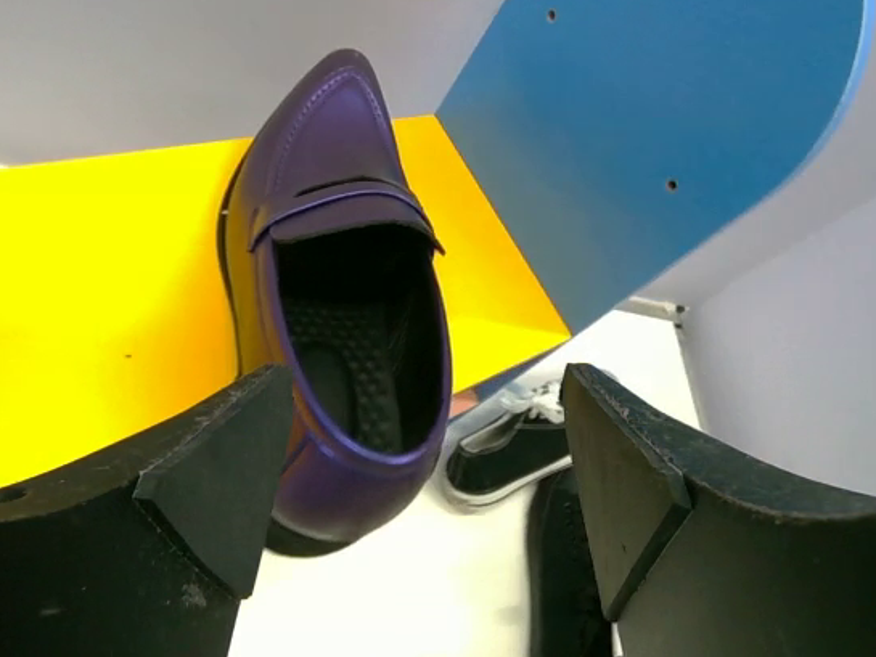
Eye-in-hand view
**Question:** Hand placement for shoving the loafer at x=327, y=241 toward the gripper: left or right side of it, from the camera's view?
**Answer:** left

**Question:** Does moving the yellow board at x=84, y=320 to the image centre require increasing its x-coordinate?
**Answer:** yes

**Question:** Would taping a card over the left half of the image leave the yellow board at x=84, y=320 mostly uncovered?
**Answer:** no

